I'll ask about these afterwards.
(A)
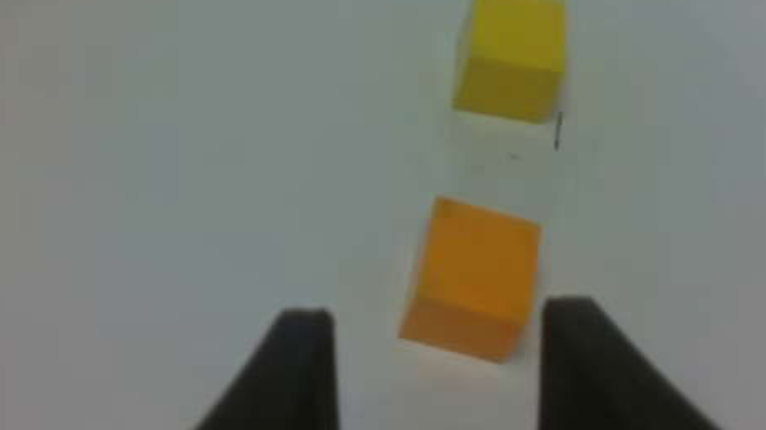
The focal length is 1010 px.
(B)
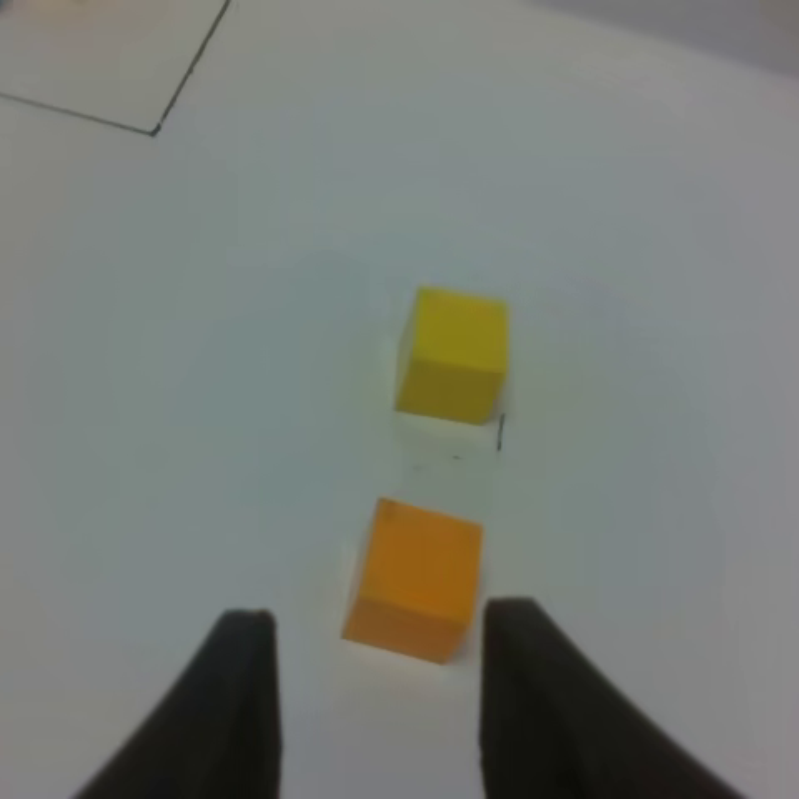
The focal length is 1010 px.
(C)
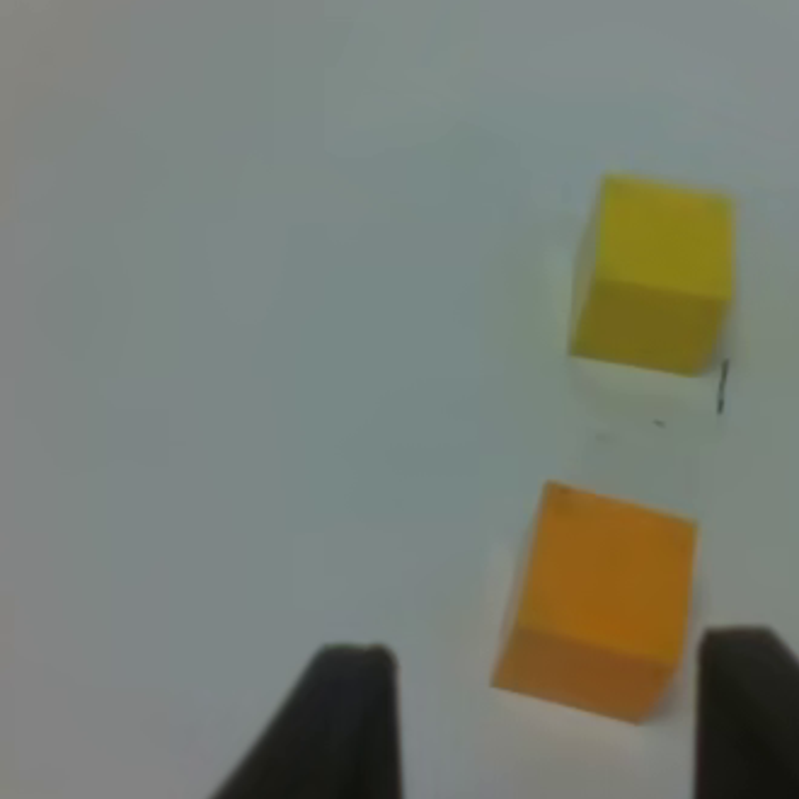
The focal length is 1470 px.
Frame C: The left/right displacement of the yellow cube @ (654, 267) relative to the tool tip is 5.5 cm to the right.
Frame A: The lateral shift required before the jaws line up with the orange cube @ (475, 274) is 3.2 cm to the right.
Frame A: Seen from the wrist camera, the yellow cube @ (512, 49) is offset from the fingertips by 5.5 cm to the right.
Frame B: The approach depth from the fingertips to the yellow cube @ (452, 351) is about 29.2 cm.
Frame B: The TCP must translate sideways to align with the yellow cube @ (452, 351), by 5.4 cm to the right.
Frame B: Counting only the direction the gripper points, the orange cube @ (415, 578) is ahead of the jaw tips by 20.3 cm.
